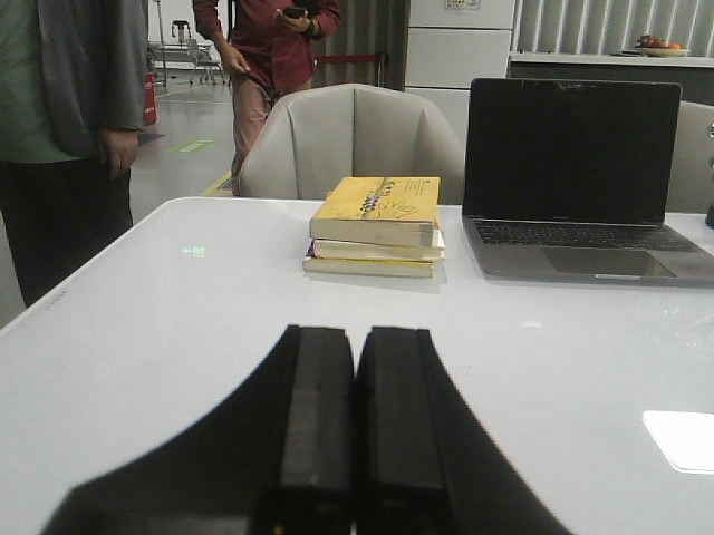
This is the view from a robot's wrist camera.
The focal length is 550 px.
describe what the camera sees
A dark gripper reaches over a white table holding a stack of books and an open laptop, with a pale chair and two people standing behind it.

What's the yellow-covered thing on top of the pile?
a book

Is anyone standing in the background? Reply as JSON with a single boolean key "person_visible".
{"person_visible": true}

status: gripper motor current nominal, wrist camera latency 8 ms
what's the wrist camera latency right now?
The wrist camera latency is 8 ms.

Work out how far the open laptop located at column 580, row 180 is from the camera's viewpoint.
81.4 centimetres

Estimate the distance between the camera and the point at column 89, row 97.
123.9 centimetres

